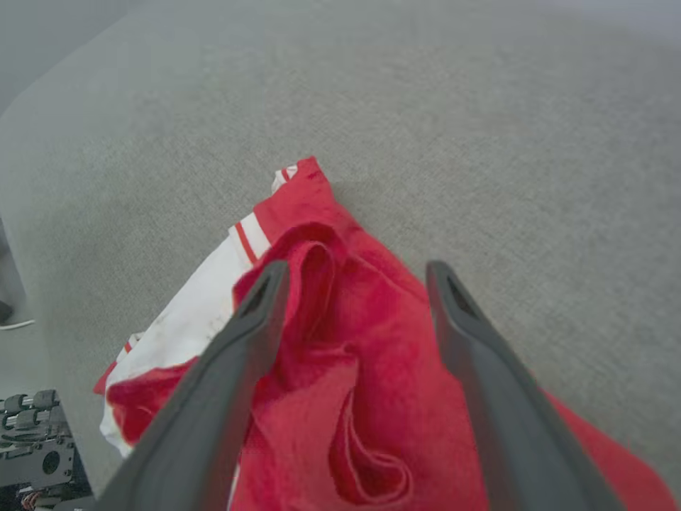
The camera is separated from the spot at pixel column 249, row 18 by 14.4 inches.
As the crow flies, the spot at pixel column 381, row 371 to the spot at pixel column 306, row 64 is 10.4 inches.
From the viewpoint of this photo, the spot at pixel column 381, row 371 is 6.2 inches away.
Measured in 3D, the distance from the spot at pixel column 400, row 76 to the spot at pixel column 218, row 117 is 5.9 inches.
